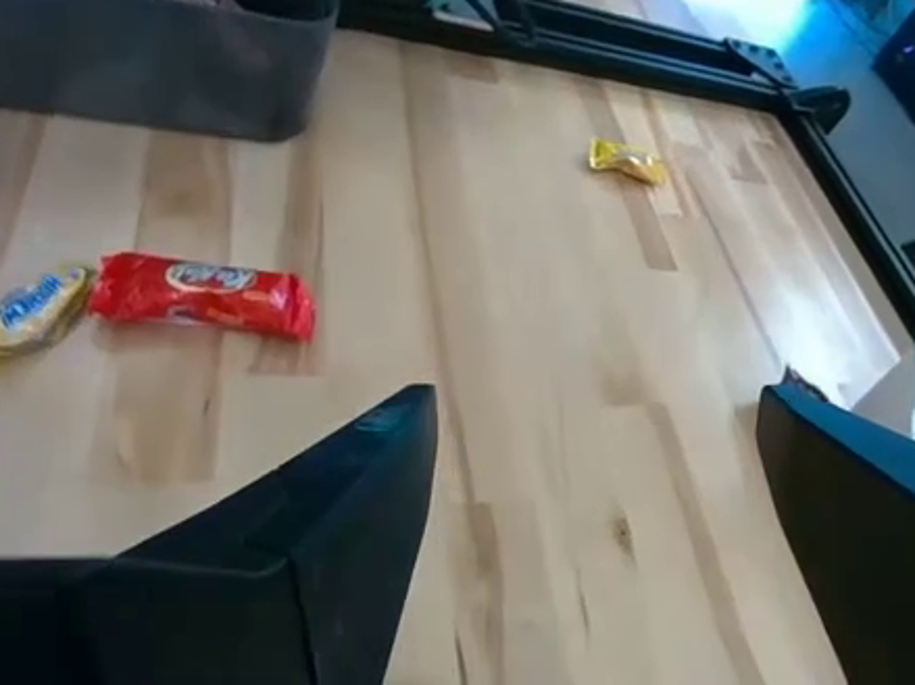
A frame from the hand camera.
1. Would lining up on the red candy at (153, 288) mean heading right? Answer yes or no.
No
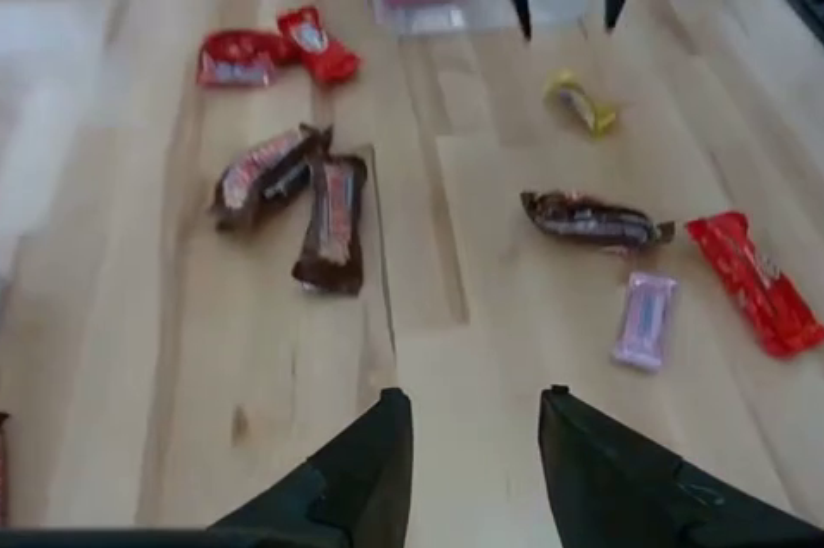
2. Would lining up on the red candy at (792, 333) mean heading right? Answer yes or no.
Yes
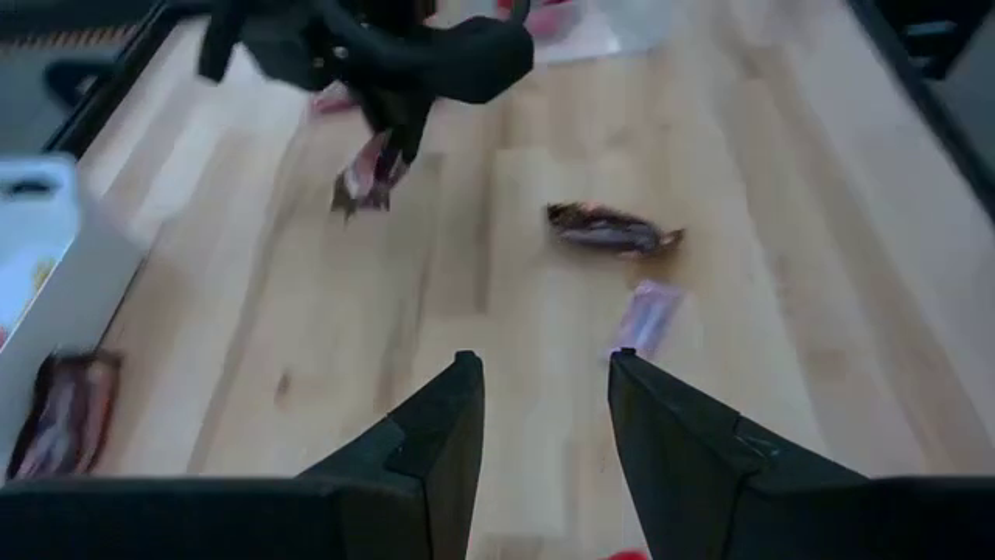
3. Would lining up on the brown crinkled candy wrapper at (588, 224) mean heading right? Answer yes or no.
Yes
